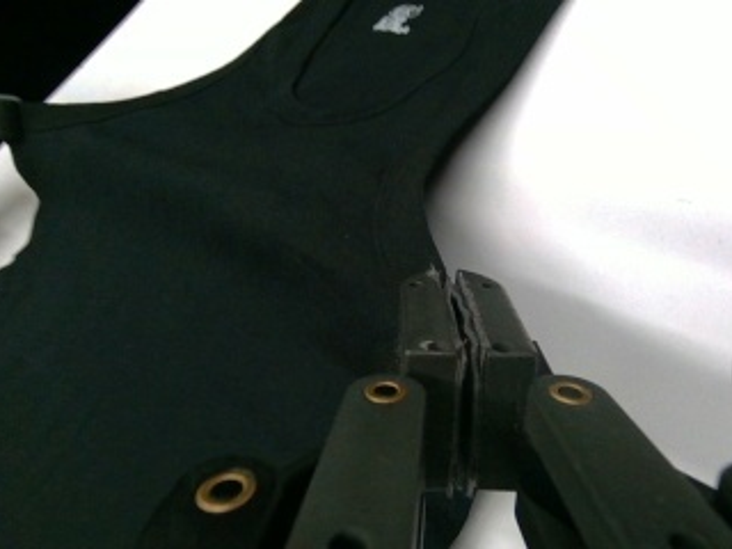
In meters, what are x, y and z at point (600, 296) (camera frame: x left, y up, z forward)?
(-0.075, -0.007, 0.154)

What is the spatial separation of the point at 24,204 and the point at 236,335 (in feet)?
1.01

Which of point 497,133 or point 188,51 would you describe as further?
point 188,51

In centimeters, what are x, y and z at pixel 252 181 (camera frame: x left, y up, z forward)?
(5.7, 4.7, 25.8)

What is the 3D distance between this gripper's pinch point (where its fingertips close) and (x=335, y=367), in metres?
0.08

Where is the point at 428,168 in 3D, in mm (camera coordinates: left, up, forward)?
(-27, 46, 213)

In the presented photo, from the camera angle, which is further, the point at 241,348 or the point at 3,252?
the point at 3,252

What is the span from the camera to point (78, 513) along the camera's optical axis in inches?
8.15

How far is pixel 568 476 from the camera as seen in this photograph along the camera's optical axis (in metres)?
0.06

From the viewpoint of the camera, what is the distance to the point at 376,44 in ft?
0.96

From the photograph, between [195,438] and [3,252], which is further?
[3,252]

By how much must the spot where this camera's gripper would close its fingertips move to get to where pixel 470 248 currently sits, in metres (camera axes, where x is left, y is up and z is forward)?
(-0.024, 0.017, 0.076)

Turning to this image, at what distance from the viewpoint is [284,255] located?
0.21 metres

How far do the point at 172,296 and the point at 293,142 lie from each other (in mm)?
100

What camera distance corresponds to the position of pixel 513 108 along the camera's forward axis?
0.703 feet

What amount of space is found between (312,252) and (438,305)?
120mm

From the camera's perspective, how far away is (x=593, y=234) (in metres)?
0.17

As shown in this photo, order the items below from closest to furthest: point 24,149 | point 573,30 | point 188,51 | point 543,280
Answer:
point 543,280, point 573,30, point 24,149, point 188,51

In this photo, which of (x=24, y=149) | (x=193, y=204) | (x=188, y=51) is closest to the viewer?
(x=193, y=204)

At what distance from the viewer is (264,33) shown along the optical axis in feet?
1.20

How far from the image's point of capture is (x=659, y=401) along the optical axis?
13.1cm

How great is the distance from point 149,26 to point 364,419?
565mm

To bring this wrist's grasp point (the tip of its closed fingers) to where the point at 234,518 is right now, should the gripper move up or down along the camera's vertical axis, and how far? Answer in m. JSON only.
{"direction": "down", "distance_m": 0.019}

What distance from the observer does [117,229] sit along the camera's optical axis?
295mm

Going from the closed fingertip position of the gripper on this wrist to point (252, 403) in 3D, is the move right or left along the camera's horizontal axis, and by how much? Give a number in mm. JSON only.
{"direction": "left", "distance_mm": 58}

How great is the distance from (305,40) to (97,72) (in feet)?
0.97

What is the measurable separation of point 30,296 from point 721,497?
36.6cm
